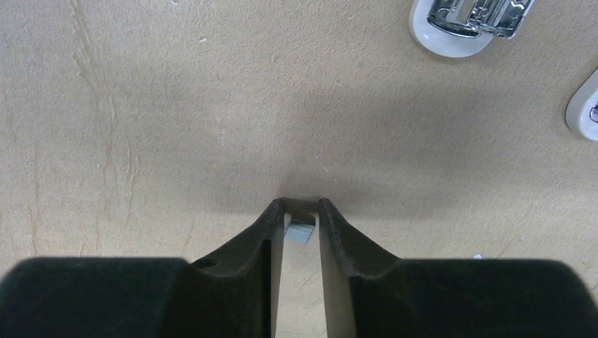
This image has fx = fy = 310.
range to the bench @ (140, 105) (inches): 5.0
the spot at pixel (419, 277) range from camera (inches): 1.4
range to the spot at pixel (266, 41) (inches): 4.5
viewer distance to the spot at pixel (84, 113) (inches): 5.1
depth to the spot at pixel (136, 99) (inches): 5.0
